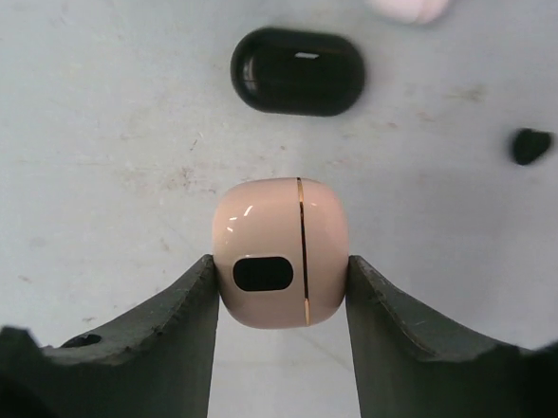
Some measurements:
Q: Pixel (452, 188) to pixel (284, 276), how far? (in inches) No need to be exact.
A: Roughly 6 in.
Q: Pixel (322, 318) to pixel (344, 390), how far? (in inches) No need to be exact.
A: Roughly 7 in.
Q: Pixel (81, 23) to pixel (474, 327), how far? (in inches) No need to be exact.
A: Roughly 12 in.
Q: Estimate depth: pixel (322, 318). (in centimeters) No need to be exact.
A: The camera is 13 cm from pixel (322, 318).
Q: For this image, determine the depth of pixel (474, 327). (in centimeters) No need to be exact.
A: It's 27 cm away.
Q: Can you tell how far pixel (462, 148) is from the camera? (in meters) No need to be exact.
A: I'd say 0.24 m.
